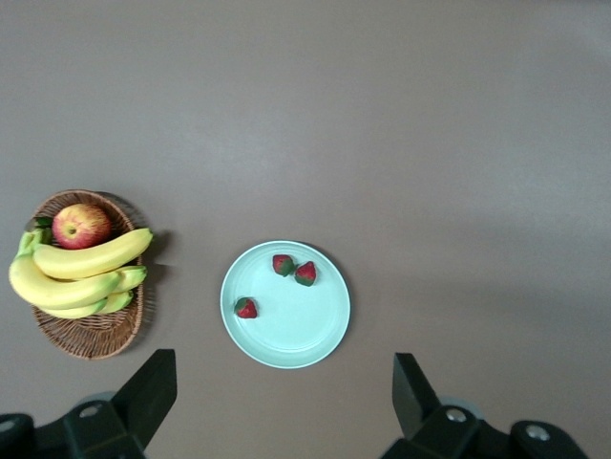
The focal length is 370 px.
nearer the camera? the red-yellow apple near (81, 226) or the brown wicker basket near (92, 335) The red-yellow apple is closer to the camera.
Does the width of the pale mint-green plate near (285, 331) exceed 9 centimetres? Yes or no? Yes
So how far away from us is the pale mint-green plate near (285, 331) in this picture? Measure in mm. Roughly 581 millimetres from the viewpoint.
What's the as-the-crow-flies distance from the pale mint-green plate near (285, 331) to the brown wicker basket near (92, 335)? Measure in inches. I'd say 13.3 inches.
